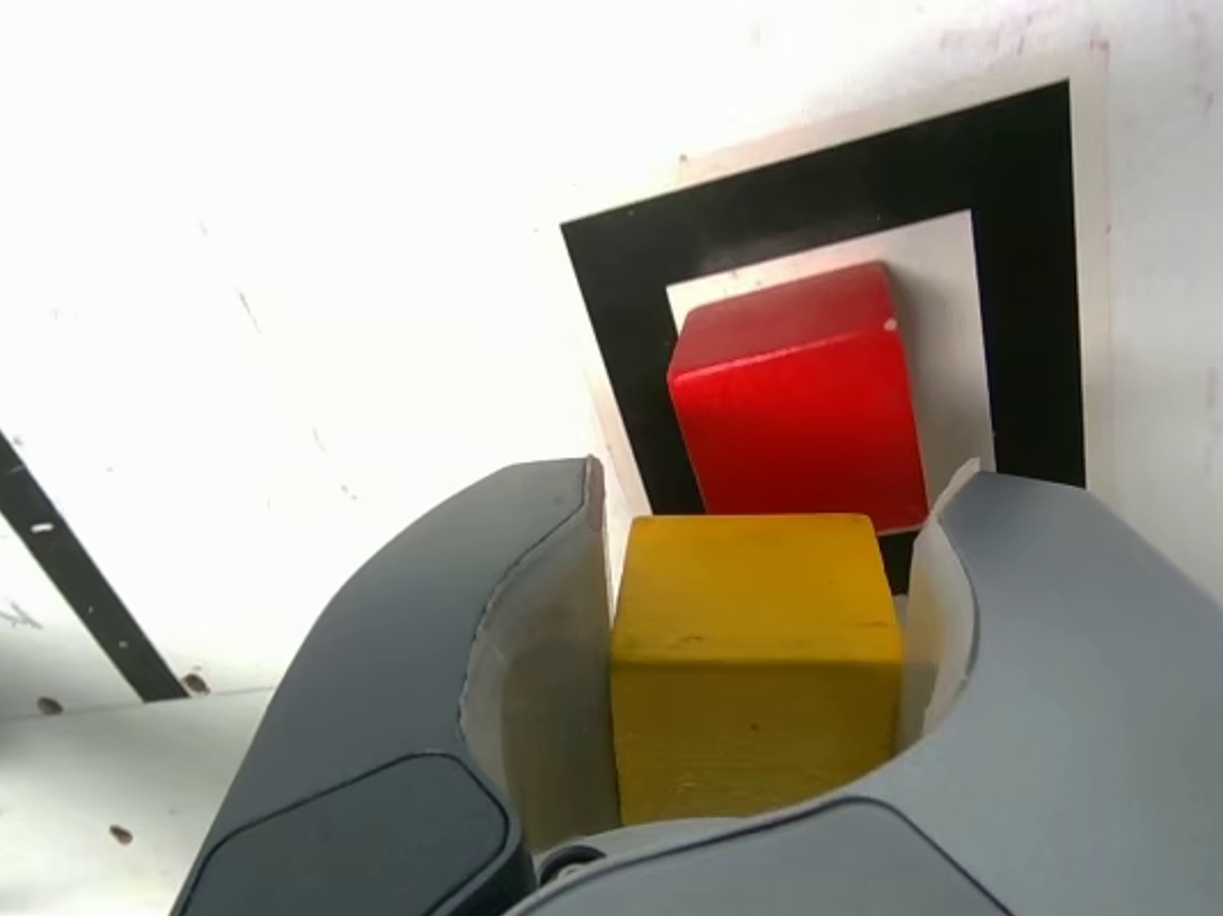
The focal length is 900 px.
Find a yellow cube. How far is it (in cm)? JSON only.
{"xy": [747, 727], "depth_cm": 12.0}
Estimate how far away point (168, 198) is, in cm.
19.8
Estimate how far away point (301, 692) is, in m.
0.082
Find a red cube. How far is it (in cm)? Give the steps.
Position in the image: (788, 383)
Opposite edges: (686, 442), (907, 391)
Apparent span = sqrt((907 - 686)^2 + (442 - 391)^2) = 227 px
Physical span: about 3.9 cm
Distance = focal length * physical span / apparent span = 900 * 3.9 / 227 = 15.5 cm
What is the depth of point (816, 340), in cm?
15.3
